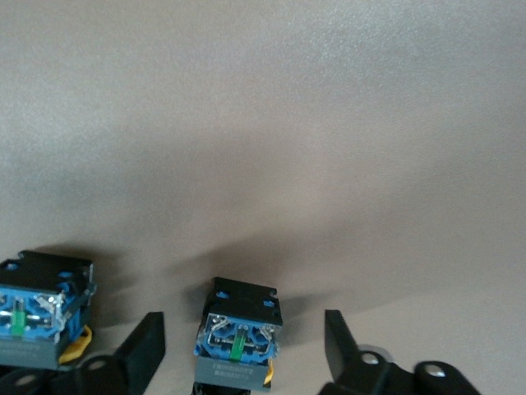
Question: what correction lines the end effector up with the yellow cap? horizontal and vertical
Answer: I'd say 7.7 cm left and 0.3 cm down.

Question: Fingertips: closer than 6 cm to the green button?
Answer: Yes.

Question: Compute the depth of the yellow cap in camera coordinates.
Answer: The yellow cap sits about 14.6 cm away.

